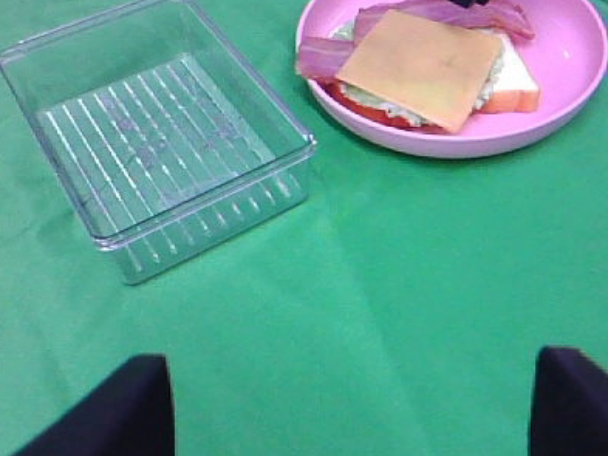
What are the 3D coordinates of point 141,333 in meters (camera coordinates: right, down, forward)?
(-0.087, 0.056, 0.420)

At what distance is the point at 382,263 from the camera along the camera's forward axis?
0.437 meters

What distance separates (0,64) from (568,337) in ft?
1.265

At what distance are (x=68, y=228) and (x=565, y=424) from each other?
0.407 metres

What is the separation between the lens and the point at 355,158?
490mm

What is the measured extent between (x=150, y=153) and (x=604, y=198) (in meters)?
0.288

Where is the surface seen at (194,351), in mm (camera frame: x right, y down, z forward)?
(-58, 65, 410)

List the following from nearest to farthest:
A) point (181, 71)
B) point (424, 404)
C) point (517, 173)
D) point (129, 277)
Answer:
1. point (424, 404)
2. point (129, 277)
3. point (517, 173)
4. point (181, 71)

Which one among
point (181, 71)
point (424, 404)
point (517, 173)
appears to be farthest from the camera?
point (181, 71)

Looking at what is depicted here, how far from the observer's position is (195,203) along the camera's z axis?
41.5cm

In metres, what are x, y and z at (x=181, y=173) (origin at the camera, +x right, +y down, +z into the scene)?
(-0.078, -0.035, 0.491)

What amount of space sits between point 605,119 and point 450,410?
237mm

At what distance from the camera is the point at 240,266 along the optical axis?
44.2 cm

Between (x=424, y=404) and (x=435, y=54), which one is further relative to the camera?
(x=435, y=54)

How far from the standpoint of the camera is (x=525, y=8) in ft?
1.830

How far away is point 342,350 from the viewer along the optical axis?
0.404 meters

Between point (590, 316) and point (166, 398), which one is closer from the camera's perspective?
point (166, 398)

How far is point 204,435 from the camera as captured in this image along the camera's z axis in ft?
1.249

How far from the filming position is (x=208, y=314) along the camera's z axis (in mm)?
424

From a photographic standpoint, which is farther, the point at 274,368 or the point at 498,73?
the point at 498,73

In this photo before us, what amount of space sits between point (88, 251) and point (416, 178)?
0.202 metres

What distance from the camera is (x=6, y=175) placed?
502 mm

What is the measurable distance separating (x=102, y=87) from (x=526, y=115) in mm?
296
